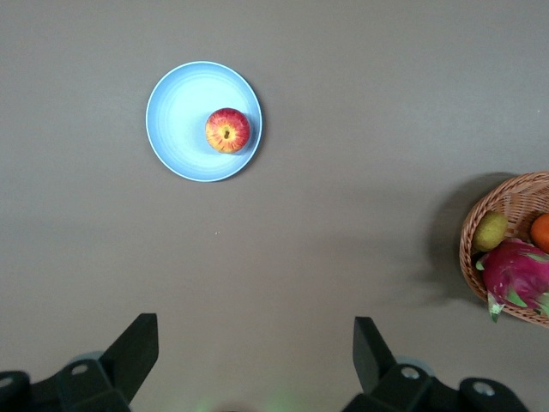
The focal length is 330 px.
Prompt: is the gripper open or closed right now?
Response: open

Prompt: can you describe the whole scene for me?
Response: a plain grey surface is seen from above, with a red and yellow apple on a light blue plate near the top. a wicker basket at the right edge holds a dragon fruit, an orange fruit and a yellowish-green fruit. two black gripper fingers stick in from the bottom.

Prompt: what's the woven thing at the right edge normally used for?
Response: holding or carrying things

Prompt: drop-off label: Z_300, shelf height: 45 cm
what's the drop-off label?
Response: Z_300

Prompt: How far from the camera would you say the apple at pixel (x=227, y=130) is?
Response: 52.3cm

